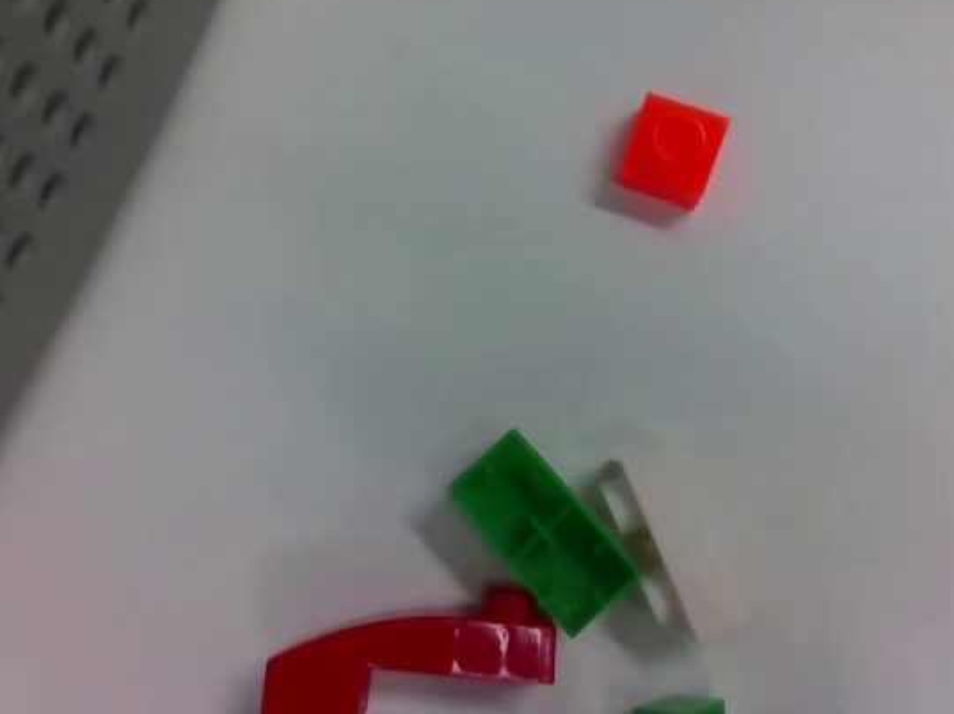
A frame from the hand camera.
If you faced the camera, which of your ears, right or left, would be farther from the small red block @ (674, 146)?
right
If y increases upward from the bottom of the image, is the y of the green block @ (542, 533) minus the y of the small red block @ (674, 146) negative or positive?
negative
